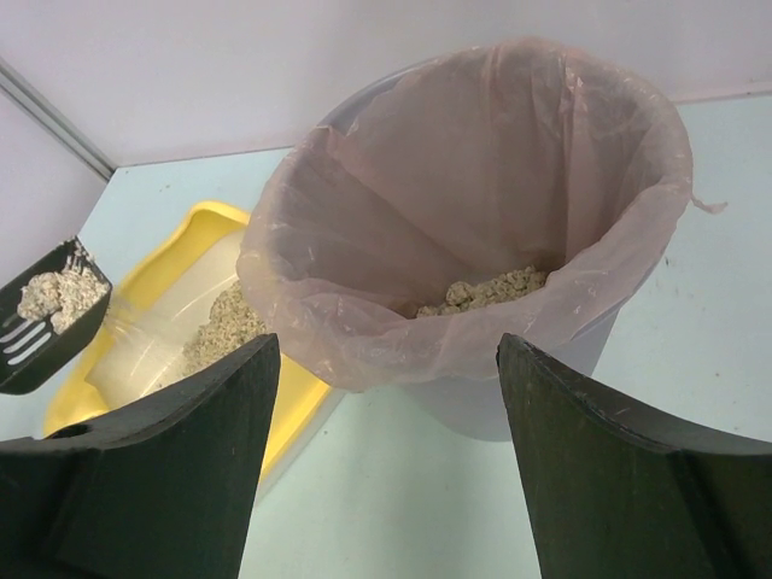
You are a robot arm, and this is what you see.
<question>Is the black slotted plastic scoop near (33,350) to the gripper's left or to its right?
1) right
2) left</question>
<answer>2) left</answer>
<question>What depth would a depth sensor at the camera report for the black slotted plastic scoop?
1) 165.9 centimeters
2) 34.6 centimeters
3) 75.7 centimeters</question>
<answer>2) 34.6 centimeters</answer>
